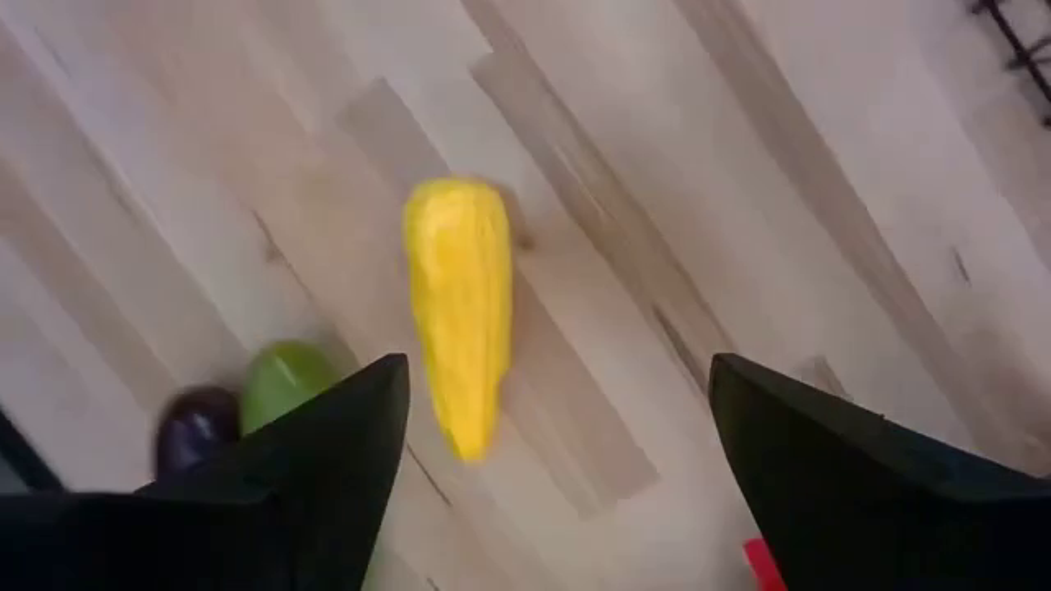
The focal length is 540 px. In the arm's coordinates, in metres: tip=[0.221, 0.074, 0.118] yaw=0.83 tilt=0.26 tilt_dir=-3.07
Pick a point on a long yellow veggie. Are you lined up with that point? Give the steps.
Long yellow veggie: at (457, 237)
Where the gripper would land: (600, 283)
Offset right in the picture: about -0.051 m
Offset up in the picture: about 0.021 m
Picture right, in the arm's axes = (cos(yaw), sin(yaw)) = (cos(0.83), sin(0.83)) = (0.675, 0.738)
Picture up, in the arm's axes = (-sin(yaw), cos(yaw)) = (-0.738, 0.675)
Move = offset right * picture right + offset up * picture up = -0.051 * (0.675, 0.738) + 0.021 * (-0.738, 0.675) = (-0.050, -0.023) m
Target = tip + move = (0.221, 0.074) + (-0.050, -0.023) = (0.171, 0.051) m
Distance to move = sqrt((-0.050)^2 + (-0.023)^2) = 0.055 m
Lined up (within 0.02 m)? 0.055 >= 0.02, so no
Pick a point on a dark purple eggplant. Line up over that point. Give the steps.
Dark purple eggplant: at (199, 427)
Where the gripper would land: (600, 283)
Offset right in the picture: about -0.172 m
Offset up in the picture: about -0.065 m
Picture right, in the arm's axes = (cos(yaw), sin(yaw)) = (cos(0.83), sin(0.83)) = (0.675, 0.738)
Picture up, in the arm's axes = (-sin(yaw), cos(yaw)) = (-0.738, 0.675)
Move = offset right * picture right + offset up * picture up = -0.172 * (0.675, 0.738) + (-0.065) * (-0.738, 0.675) = (-0.068, -0.171) m
Target = tip + move = (0.221, 0.074) + (-0.068, -0.171) = (0.153, -0.097) m
Distance to move = sqrt((-0.068)^2 + (-0.171)^2) = 0.184 m
Lined up before the move (within 0.02 m)? 0.184 >= 0.02, so no
